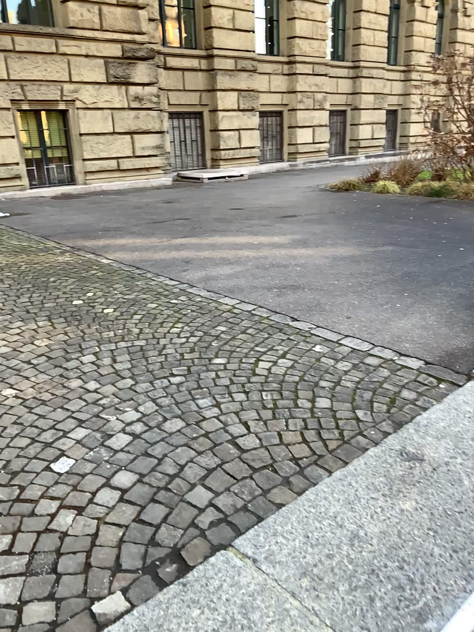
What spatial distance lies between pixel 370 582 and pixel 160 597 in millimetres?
621

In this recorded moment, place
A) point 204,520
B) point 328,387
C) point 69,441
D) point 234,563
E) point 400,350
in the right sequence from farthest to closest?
point 400,350
point 328,387
point 69,441
point 204,520
point 234,563

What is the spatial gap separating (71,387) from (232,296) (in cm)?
168

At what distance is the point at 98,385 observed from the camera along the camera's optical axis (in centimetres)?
280

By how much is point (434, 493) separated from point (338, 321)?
177 cm

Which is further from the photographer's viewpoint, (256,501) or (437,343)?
(437,343)

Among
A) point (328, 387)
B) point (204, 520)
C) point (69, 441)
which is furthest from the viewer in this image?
point (328, 387)

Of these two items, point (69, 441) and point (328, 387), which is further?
point (328, 387)

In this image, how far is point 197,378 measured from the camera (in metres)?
2.86

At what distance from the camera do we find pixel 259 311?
150 inches

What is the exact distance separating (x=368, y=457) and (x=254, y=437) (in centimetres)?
49

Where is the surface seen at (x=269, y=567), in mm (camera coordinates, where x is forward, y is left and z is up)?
(1617, -102, -799)

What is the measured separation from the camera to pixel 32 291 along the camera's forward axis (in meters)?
4.39

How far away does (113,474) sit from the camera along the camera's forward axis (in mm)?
2072

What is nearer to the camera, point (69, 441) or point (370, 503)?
point (370, 503)

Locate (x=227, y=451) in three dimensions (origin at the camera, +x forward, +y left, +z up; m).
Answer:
(2.21, 0.04, -0.60)

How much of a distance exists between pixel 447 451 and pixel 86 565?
1.43m

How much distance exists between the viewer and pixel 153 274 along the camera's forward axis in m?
4.77

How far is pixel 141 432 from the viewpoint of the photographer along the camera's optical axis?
2363 mm

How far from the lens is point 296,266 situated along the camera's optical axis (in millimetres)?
4953

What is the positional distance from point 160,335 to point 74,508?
5.34 feet

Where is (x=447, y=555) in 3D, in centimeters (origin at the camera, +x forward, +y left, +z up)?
(164, -66, -77)

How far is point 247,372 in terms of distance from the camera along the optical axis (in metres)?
2.89
